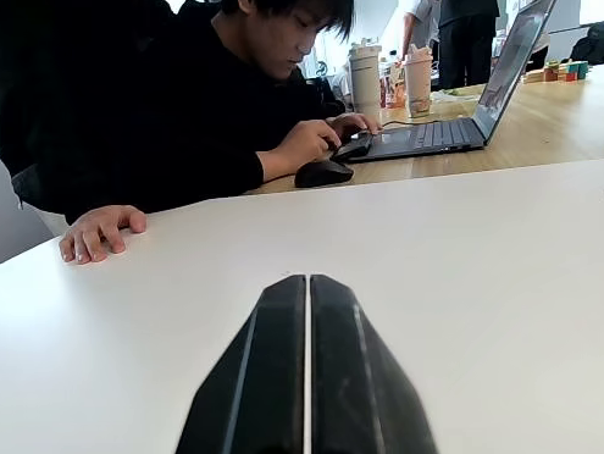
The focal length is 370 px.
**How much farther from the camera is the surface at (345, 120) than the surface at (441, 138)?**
Close to 158mm.

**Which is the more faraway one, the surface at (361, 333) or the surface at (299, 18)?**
Farther: the surface at (299, 18)

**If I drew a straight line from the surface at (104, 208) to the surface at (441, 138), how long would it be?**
About 586mm apart.

